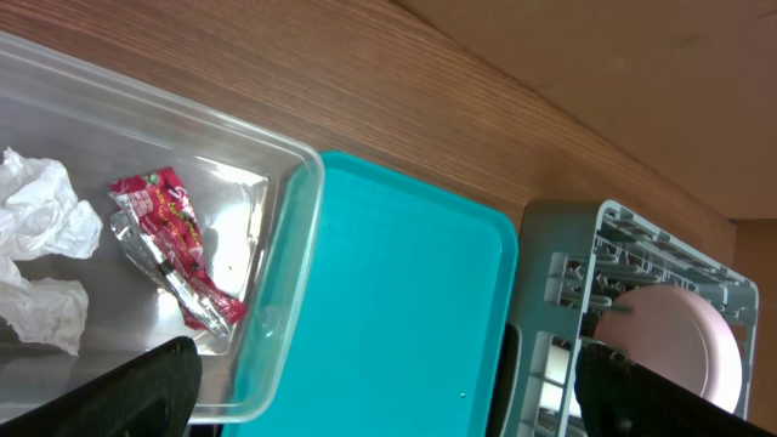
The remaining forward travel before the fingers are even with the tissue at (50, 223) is 0.163 metres.
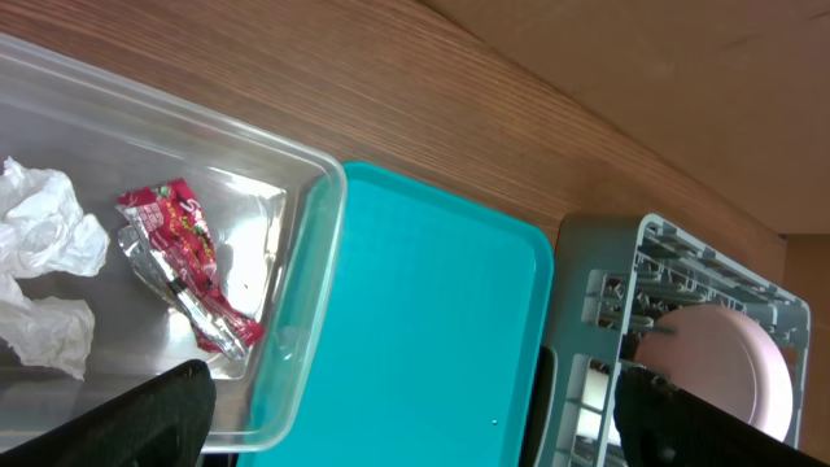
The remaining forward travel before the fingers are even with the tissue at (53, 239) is 0.163 metres.
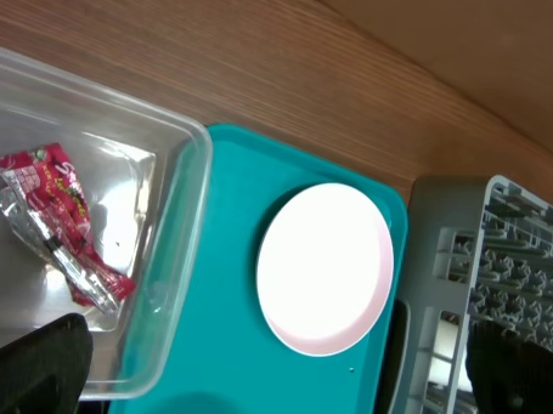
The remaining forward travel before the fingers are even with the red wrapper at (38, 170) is 0.191 metres.
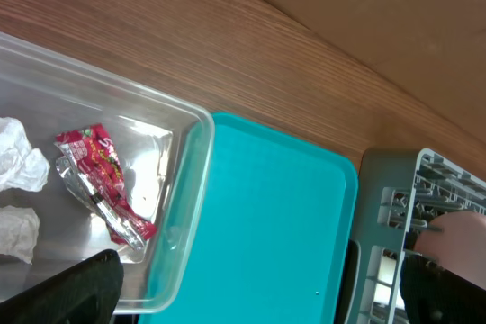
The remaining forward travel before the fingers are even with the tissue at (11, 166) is 0.163 metres.
